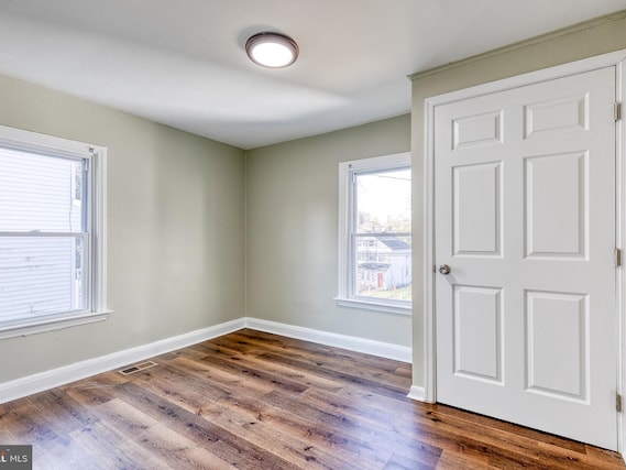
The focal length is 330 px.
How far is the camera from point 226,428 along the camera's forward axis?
80.1 inches

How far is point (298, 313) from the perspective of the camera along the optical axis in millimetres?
3906

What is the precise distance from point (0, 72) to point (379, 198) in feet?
10.4

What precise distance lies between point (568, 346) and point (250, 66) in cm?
260

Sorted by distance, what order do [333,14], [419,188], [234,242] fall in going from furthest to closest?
[234,242] → [419,188] → [333,14]

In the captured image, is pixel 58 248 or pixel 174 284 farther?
pixel 174 284

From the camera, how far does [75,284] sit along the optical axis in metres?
2.77

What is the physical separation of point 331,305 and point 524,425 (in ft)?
6.49

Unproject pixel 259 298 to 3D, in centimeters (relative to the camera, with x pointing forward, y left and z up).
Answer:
(425, 69, -82)

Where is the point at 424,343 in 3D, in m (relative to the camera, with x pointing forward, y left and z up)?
(2.36, -0.78, -0.77)

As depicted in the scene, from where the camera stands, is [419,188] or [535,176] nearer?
[535,176]

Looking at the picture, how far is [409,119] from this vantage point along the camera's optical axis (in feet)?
10.4

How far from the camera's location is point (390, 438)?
1.94m

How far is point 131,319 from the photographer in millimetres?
3112

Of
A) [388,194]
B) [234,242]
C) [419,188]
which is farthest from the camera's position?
[234,242]

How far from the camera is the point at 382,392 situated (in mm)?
2514

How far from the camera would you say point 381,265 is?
3416mm

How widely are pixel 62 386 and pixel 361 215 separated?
9.77 ft

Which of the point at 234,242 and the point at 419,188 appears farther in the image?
the point at 234,242

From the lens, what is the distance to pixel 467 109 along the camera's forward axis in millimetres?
2209

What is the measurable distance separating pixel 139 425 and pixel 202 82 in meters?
2.38

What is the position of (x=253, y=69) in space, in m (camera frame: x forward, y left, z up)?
(2.32, 0.42, 1.15)

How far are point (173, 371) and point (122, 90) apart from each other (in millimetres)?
2357
